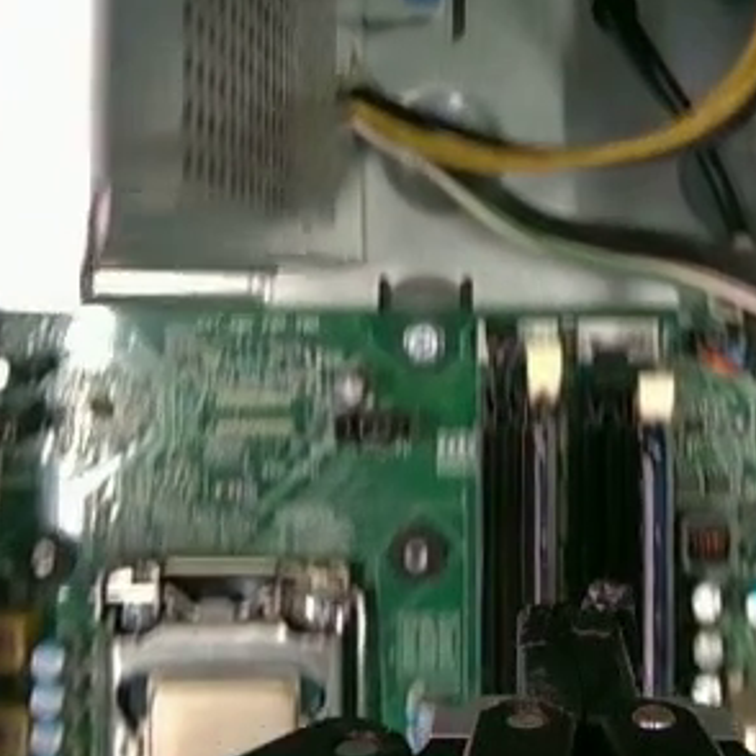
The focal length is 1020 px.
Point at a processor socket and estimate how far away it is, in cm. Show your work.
Location: (235, 651)
Endpoints: (112, 684), (363, 669)
Apparent span = √((363 − 112)² + (684 − 669)²) = 251 px
Actual span ≈ 5.0 cm
Distance = focal length × actual span ÷ apparent span = 1020 × 5.0 ÷ 251 = 20.3 cm
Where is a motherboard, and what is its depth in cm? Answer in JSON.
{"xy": [29, 567], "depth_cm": 20.4}
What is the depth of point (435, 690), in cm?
20.7
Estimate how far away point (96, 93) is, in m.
0.07
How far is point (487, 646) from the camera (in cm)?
20.9
